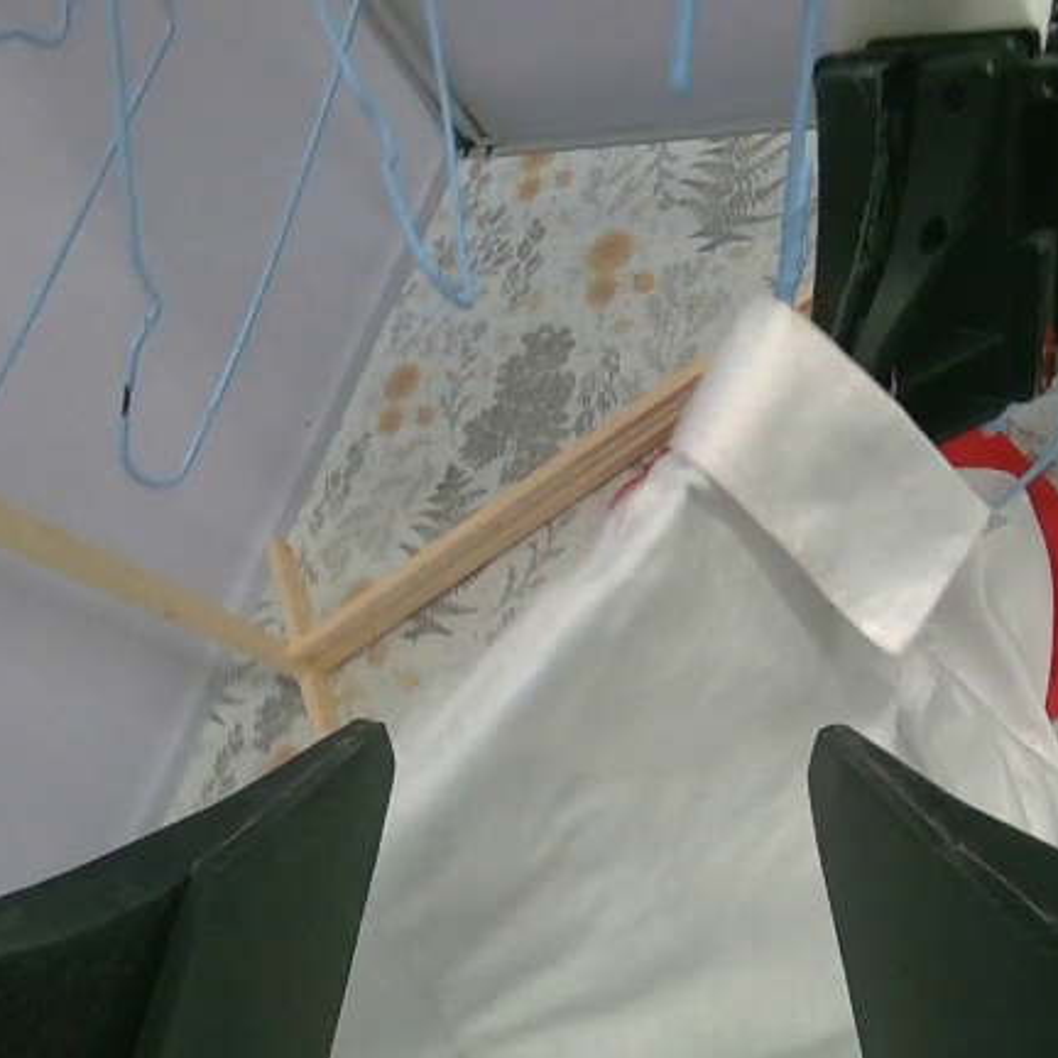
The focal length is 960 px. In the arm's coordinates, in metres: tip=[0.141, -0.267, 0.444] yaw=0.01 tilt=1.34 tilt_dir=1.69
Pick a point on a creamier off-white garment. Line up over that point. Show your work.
Creamier off-white garment: at (738, 606)
Spot straight below the gripper: (931, 953)
Error right in the image ≈ 0.000 m
Error up in the image ≈ 0.057 m
Image right, in the arm's axes = (cos(yaw), sin(yaw)) = (cos(0.01), sin(0.01)) = (1.000, 0.010)
Image up, in the arm's axes = (-sin(yaw), cos(yaw)) = (-0.010, 1.000)
Move = error right × image right + error up × image up = 0.000 × (1.000, 0.010) + 0.057 × (-0.010, 1.000) = (-0.001, 0.057) m
New position = tip + move = (0.141, -0.267) + (-0.001, 0.057) = (0.140, -0.210) m
Distance to move = √((-0.001)² + 0.057²) = 0.057 m
Lined up before the move (within 0.02 m)? 0.057 ≥ 0.02, so no
